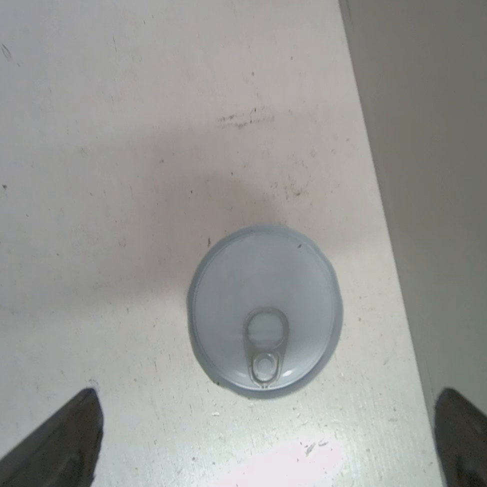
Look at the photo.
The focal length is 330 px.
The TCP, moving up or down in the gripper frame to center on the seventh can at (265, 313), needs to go 2.1 cm down.
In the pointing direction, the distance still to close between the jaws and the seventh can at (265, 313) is 6.0 cm.
